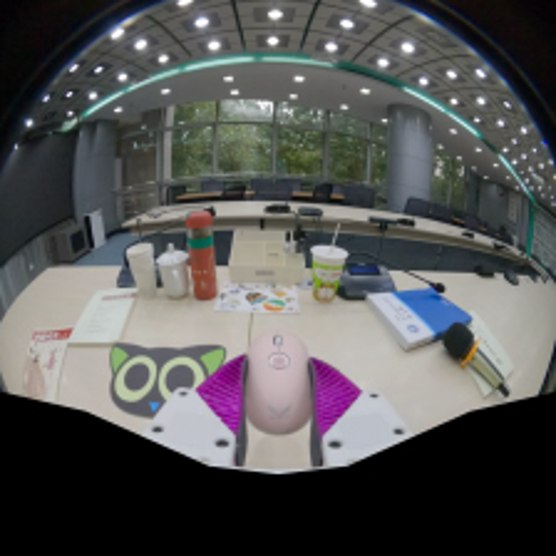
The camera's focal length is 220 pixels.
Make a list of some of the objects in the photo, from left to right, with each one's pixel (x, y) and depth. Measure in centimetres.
1. white paper cup: [140, 256], 47.5 cm
2. cat face mouse pad: [142, 378], 29.6 cm
3. white lidded mug: [172, 266], 49.1 cm
4. red thermos bottle: [202, 254], 49.3 cm
5. sticker sheet: [234, 296], 56.3 cm
6. beige box: [256, 256], 65.3 cm
7. white paper cup: [328, 261], 49.1 cm
8. blue book: [415, 318], 44.4 cm

